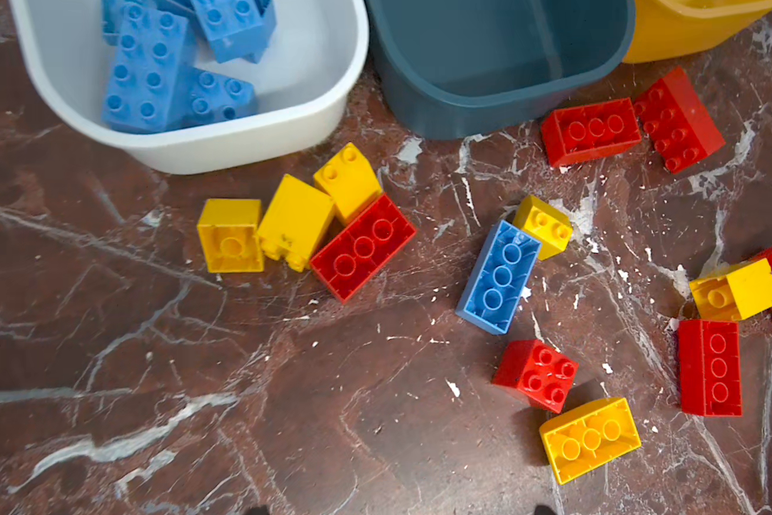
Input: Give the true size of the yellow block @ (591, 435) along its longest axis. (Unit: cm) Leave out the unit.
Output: 6.3
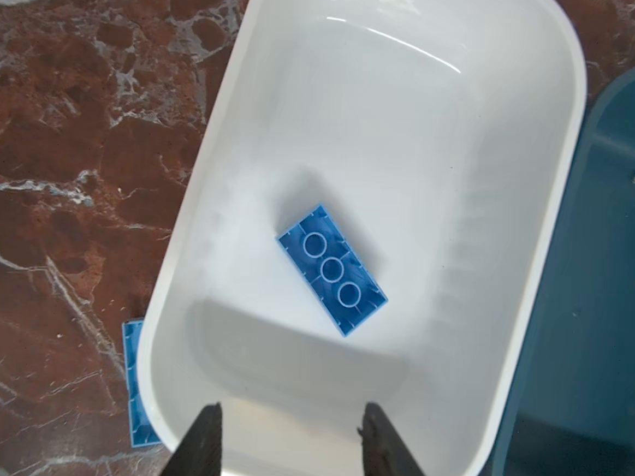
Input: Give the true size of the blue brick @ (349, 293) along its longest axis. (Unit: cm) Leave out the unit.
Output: 6.2
